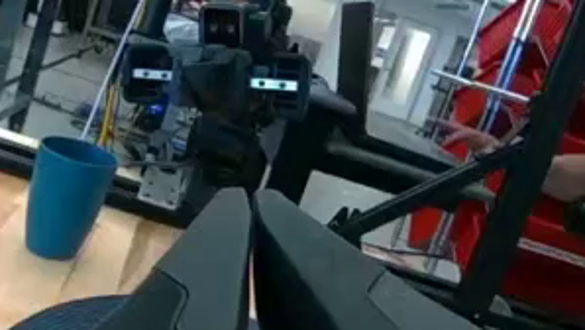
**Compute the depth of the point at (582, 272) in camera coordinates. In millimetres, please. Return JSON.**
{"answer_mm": 2365}

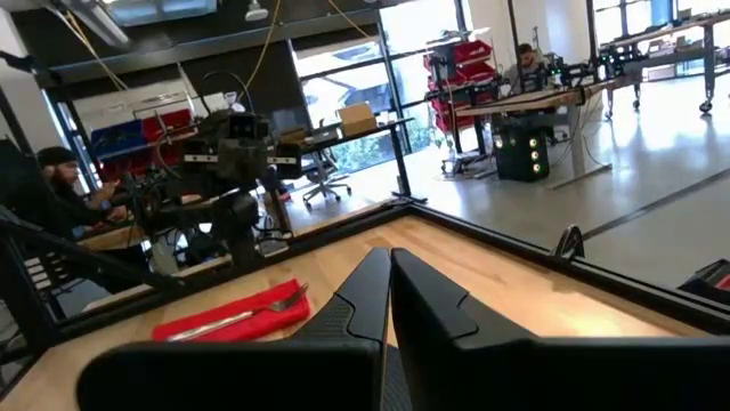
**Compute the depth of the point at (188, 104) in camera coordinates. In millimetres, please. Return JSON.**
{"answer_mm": 3661}

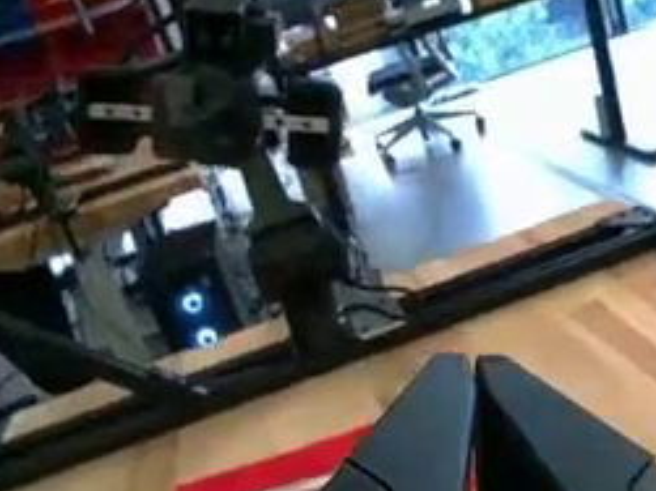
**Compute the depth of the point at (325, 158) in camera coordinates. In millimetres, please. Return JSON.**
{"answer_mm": 624}

